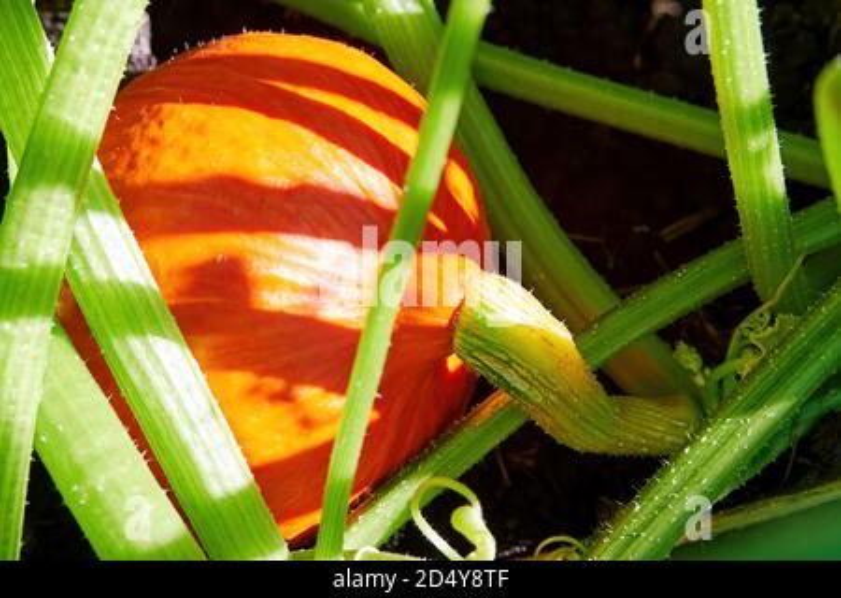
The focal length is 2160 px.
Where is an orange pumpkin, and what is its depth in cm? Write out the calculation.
Position in the image: (286, 247)
Endpoints: (227, 38), (357, 494)
Apparent span = √((357 − 227)² + (494 − 38)²) = 474 px
Real span ≈ 16.7 cm
Depth = focal length × real span / apparent span = 2160 × 16.7 / 474 = 76.1 cm
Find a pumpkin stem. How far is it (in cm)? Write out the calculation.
Position in the image: (559, 376)
Endpoints: (462, 307), (673, 451)
Apparent span = √((673 − 462)² + (451 − 307)²) = 255 px
Real span ≈ 9.2 cm
Depth = focal length × real span / apparent span = 2160 × 9.2 / 255 = 77.9 cm
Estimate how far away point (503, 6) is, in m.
0.956
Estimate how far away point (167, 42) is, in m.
0.949
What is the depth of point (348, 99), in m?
0.782
